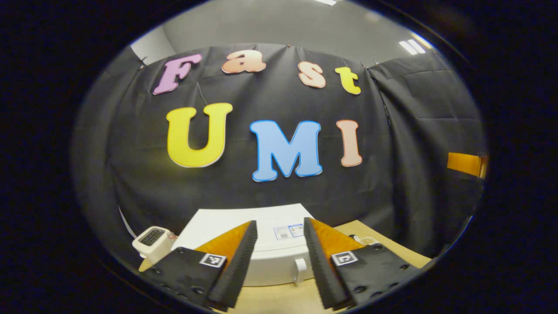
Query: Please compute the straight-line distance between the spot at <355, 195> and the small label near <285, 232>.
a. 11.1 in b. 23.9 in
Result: b
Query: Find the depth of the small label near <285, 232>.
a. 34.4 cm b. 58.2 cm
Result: a
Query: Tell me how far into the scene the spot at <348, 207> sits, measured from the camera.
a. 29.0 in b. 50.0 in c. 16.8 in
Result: a
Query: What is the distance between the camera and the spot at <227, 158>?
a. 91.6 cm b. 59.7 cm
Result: b
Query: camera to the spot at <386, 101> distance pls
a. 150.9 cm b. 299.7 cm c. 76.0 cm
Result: c
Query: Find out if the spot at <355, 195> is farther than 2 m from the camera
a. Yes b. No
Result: b
